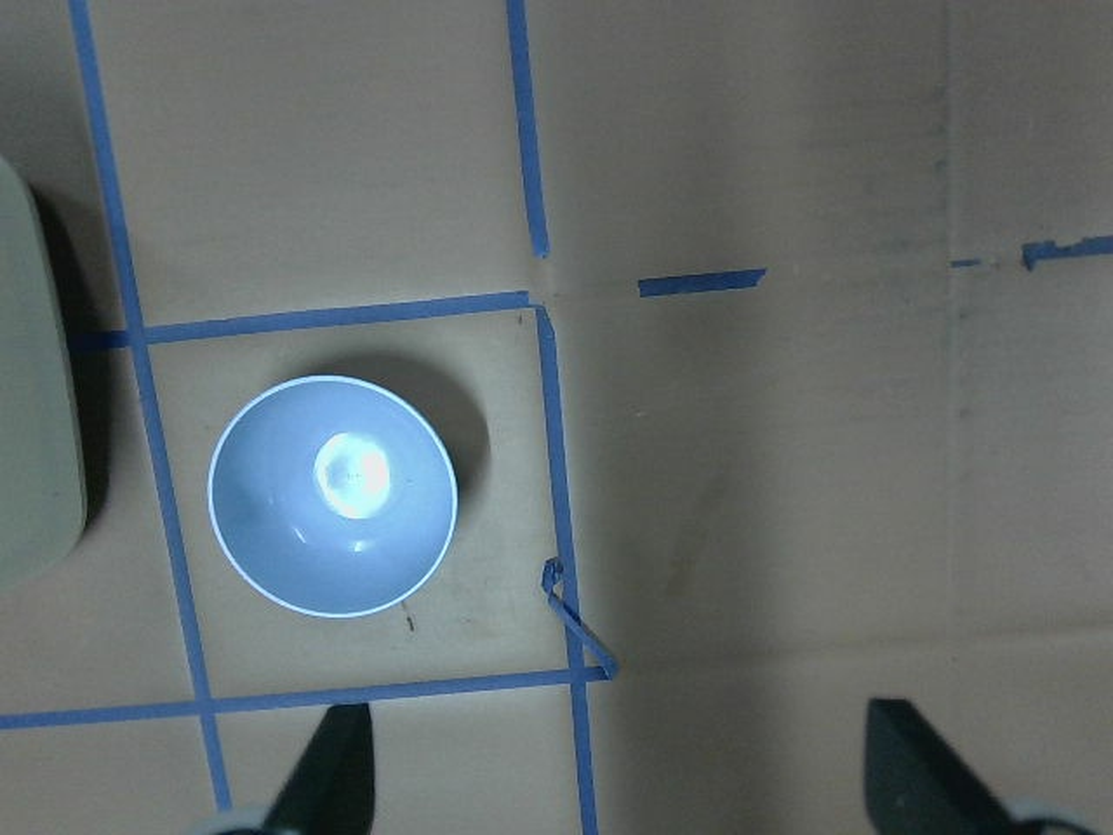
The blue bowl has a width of 0.136 m.
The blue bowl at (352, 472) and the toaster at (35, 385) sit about 0.181 m from each other.
